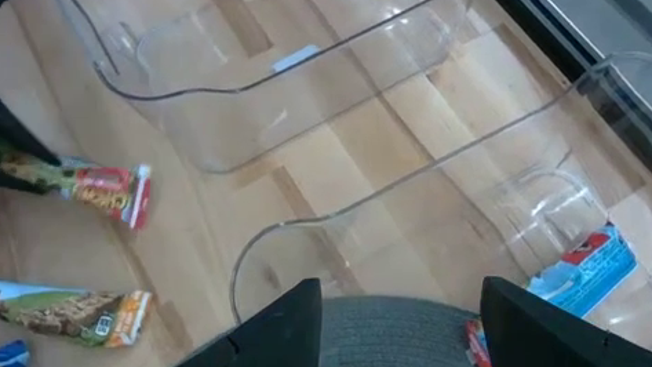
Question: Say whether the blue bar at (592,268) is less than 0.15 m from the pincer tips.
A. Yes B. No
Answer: B

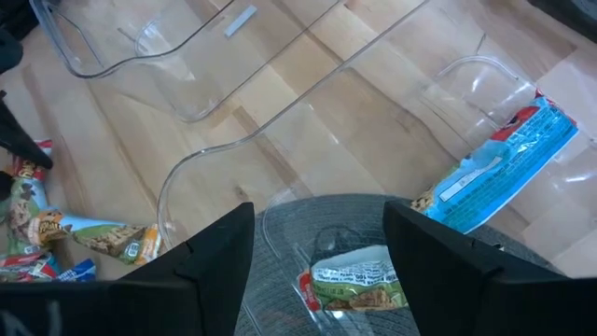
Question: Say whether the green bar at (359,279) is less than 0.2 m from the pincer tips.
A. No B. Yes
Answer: B

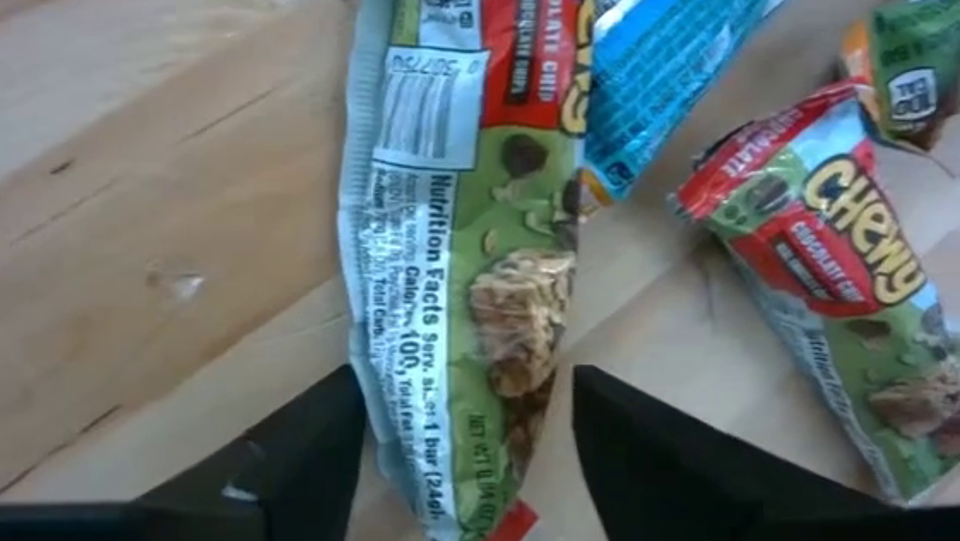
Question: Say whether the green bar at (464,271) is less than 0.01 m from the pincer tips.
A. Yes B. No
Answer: B

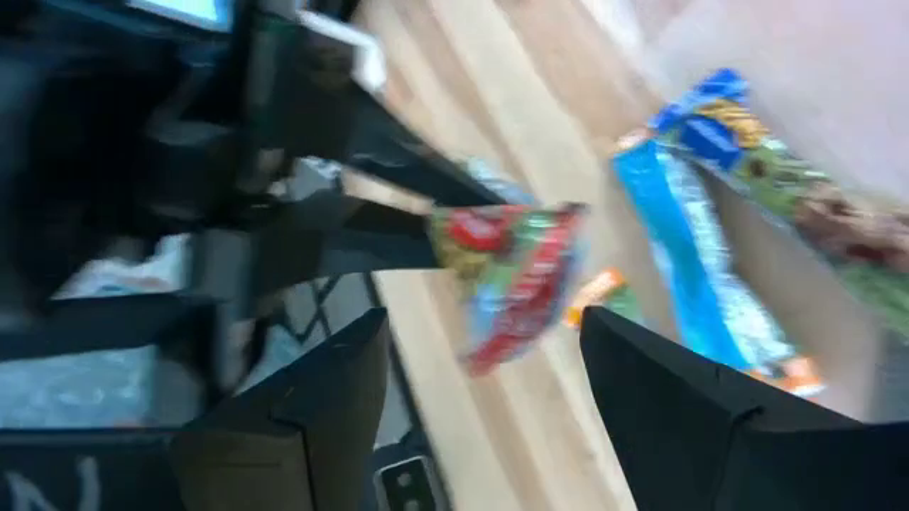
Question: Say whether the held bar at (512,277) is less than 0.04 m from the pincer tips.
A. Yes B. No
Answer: A

